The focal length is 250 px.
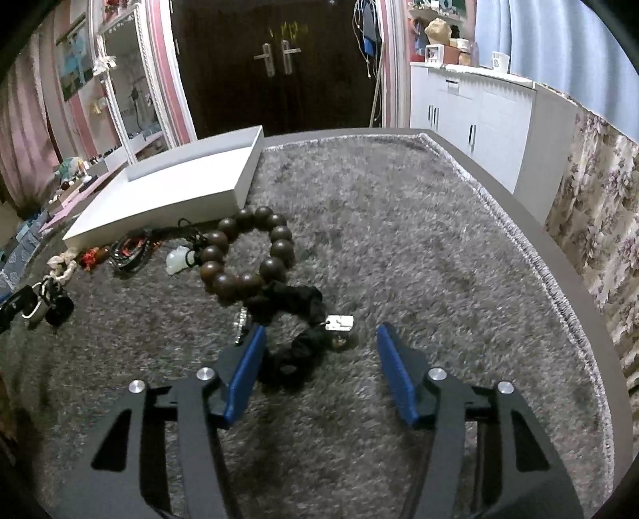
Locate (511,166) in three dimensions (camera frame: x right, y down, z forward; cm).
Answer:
(65.2, -32.7, 60.1)

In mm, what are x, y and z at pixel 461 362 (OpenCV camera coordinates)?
(85, 60, 121)

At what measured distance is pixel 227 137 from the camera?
383mm

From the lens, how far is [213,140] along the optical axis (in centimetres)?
38.3

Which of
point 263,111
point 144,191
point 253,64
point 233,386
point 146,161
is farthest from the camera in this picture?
point 263,111

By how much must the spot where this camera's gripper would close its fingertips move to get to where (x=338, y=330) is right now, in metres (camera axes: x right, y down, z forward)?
(0.009, 0.002, 0.006)

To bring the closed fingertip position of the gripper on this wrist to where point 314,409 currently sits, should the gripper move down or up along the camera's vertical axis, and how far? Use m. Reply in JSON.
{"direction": "down", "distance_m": 0.041}

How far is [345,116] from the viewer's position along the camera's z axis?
1585 millimetres

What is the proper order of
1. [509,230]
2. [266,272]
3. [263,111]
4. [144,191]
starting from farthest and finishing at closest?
[263,111]
[144,191]
[509,230]
[266,272]

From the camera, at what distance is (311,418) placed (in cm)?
11.0

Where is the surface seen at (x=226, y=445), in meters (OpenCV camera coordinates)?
(-0.051, 0.099, 0.099)

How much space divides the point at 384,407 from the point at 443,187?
9.66 inches

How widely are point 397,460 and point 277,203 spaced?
0.244 metres

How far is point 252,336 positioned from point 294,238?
12.1 centimetres

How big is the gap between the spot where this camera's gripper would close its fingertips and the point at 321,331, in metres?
0.005

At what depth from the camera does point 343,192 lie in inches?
10.11

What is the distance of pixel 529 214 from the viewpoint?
225 millimetres

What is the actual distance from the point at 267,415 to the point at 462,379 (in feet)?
0.368

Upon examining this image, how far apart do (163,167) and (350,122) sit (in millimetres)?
1594

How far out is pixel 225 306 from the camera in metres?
0.166

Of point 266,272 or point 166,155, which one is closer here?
point 266,272

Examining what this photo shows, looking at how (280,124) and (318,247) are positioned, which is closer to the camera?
(318,247)

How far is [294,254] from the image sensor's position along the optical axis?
7.73 inches

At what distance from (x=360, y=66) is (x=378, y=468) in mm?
1923

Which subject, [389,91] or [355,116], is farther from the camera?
[355,116]

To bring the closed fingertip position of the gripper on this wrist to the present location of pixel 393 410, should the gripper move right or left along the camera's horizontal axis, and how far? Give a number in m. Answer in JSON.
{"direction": "right", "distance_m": 0.038}

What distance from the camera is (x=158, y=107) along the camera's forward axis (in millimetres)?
1070
